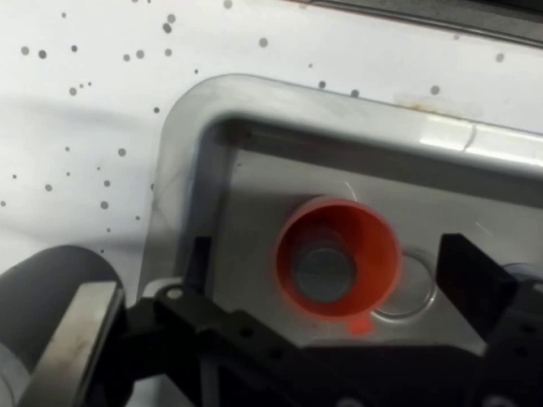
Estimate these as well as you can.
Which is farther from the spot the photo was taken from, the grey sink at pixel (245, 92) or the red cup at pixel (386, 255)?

The red cup.

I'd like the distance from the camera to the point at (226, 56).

Around 15.1 centimetres.

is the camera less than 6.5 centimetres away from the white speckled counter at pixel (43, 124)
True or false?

False.

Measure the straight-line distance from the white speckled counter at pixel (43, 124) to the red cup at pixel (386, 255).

Around 14.9 centimetres.

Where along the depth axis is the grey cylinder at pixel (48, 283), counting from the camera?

Around 14.1 centimetres.

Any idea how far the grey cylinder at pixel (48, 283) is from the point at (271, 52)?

Around 11.3 centimetres.

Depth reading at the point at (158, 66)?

Around 15.4 centimetres.

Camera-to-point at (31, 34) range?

Around 15.3 centimetres.

